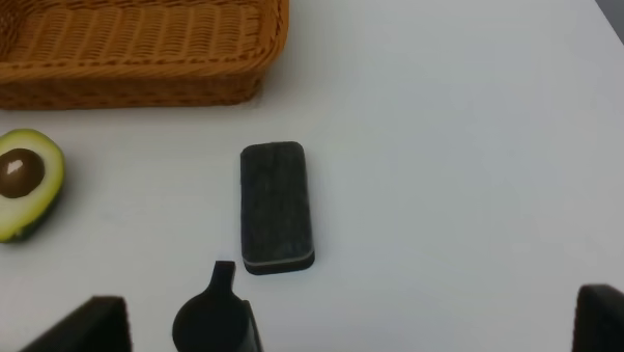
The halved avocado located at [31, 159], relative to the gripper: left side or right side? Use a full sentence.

To bring the tool in line with the halved avocado located at [31, 159], nudge it left.

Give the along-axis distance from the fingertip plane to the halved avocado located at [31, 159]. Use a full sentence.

Along the tool axis, the halved avocado located at [31, 159] sits beyond the tool tip by 31 cm.

